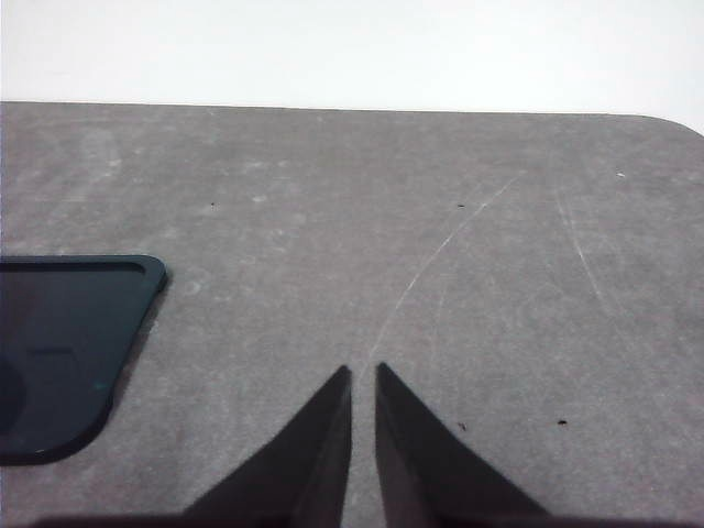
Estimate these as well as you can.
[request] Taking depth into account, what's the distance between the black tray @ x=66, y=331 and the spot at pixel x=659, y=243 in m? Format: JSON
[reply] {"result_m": 0.448}
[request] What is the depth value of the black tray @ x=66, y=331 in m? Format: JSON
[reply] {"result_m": 0.294}
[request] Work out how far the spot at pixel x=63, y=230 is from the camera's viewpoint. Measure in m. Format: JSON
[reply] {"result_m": 0.394}
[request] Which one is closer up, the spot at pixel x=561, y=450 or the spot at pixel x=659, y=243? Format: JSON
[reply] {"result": "spot at pixel x=561, y=450"}
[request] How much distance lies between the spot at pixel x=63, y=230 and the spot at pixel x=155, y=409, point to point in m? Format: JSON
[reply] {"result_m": 0.216}
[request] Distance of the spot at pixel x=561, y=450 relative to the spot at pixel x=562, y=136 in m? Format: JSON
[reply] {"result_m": 0.497}
